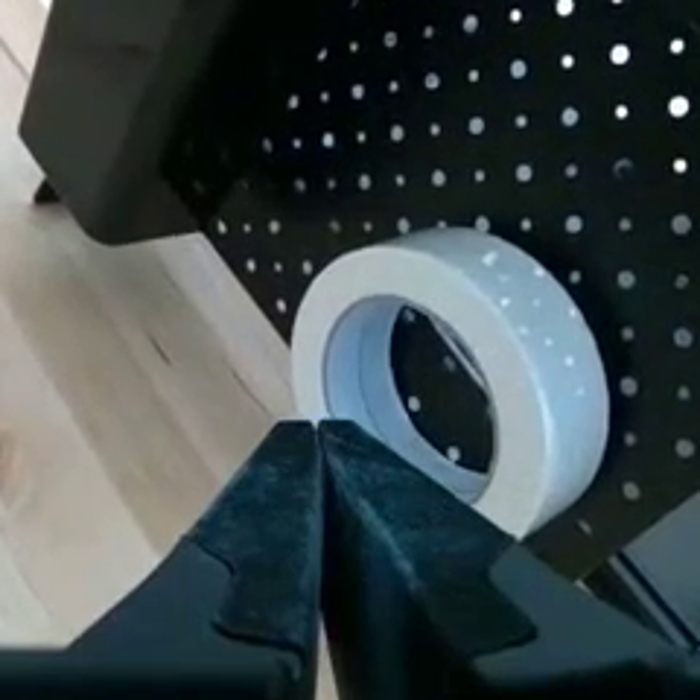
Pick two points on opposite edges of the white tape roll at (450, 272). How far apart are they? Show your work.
True size ~ 11.5 cm
Opposite edges: (315, 277), (606, 443)
Size in pixels = sqrt((606 - 315)**2 + (443 - 277)**2) = 335 px
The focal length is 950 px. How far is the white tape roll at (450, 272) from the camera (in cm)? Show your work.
Depth = focal length * true size / size in pixels = 950 * 11.5 / 335 = 32.6 cm
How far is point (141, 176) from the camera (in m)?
0.366
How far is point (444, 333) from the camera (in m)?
0.339
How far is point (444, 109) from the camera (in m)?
0.336
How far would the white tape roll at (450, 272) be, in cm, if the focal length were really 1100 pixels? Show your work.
Depth = focal length * true size / size in pixels = 1100 * 11.5 / 335 = 37.8 cm
